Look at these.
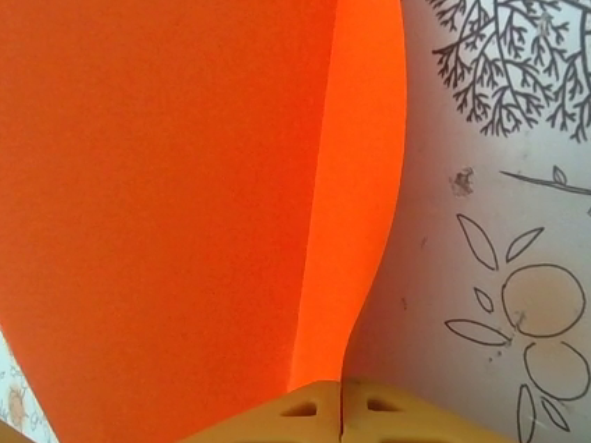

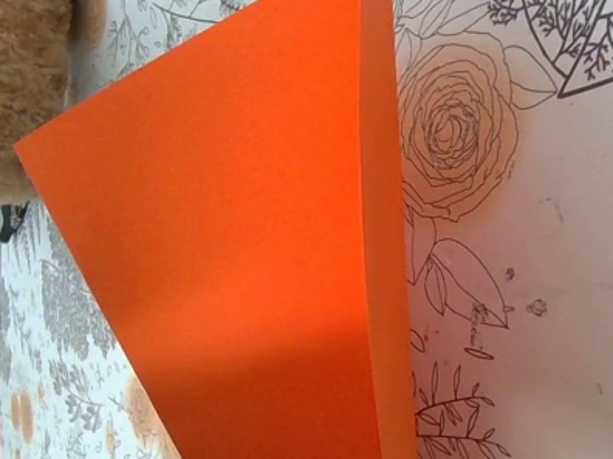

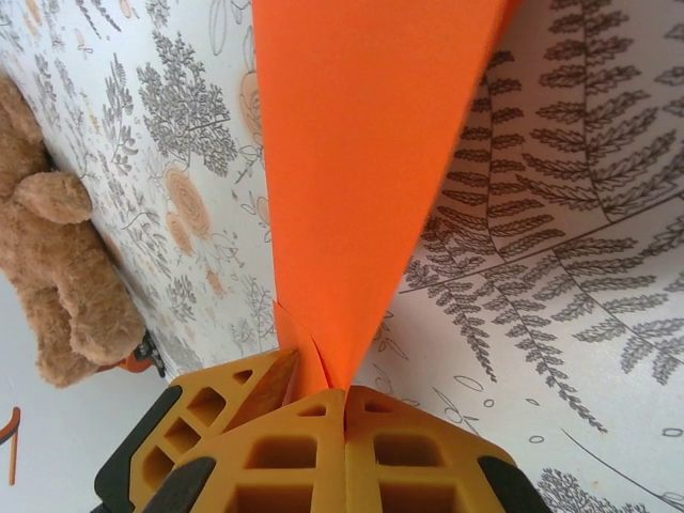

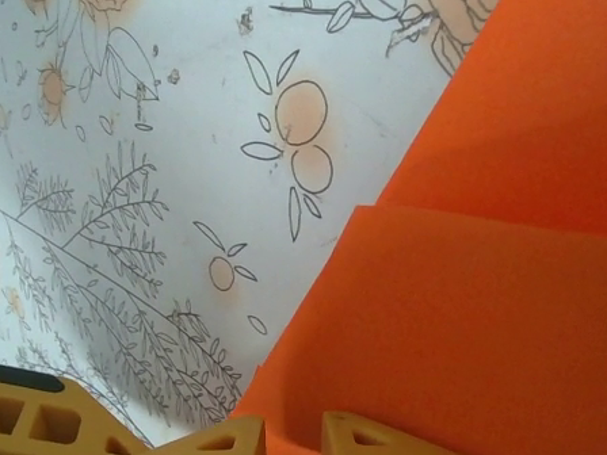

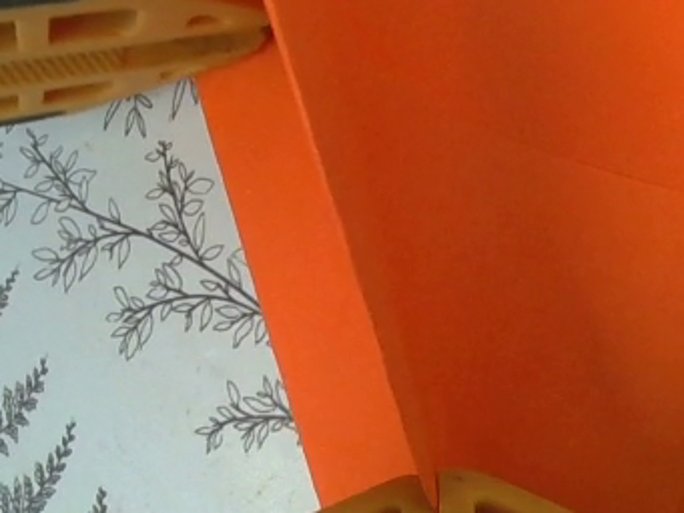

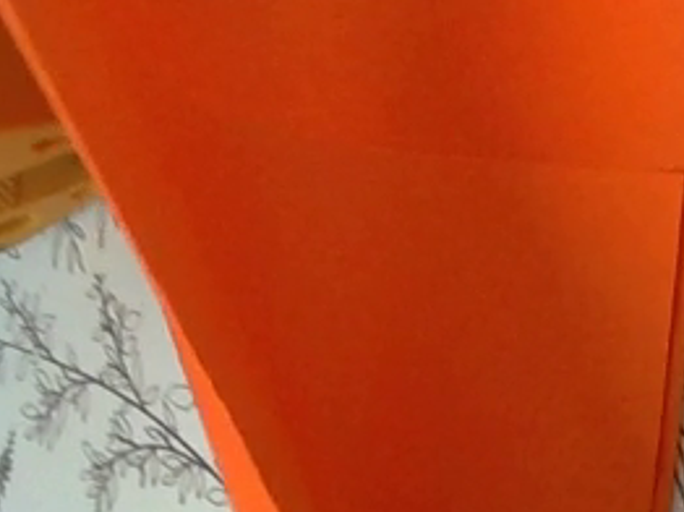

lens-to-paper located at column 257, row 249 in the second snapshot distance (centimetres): 10.5
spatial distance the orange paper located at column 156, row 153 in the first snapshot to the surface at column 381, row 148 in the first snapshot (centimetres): 3.9
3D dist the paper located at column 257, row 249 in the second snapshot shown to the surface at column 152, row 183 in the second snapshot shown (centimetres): 2.0
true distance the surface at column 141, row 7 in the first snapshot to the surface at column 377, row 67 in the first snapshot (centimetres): 4.1
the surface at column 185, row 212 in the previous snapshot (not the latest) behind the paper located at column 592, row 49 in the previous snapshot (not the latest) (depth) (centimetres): 3.6
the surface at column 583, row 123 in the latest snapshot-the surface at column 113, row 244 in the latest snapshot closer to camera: surface at column 583, row 123 in the latest snapshot
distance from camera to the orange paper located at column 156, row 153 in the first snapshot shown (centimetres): 9.9
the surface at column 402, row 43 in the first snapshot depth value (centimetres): 9.0
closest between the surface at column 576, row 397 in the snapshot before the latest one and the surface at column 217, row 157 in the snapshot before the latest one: surface at column 576, row 397 in the snapshot before the latest one
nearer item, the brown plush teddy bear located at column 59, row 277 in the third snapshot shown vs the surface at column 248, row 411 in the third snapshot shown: surface at column 248, row 411 in the third snapshot shown
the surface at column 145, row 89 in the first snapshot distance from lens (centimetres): 9.6
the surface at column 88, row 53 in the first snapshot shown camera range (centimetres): 9.3
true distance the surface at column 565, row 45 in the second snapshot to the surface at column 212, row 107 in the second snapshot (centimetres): 6.5
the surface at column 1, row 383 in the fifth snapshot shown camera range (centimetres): 14.9
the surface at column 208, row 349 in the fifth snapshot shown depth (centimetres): 12.6
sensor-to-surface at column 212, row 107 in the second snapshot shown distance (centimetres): 10.1
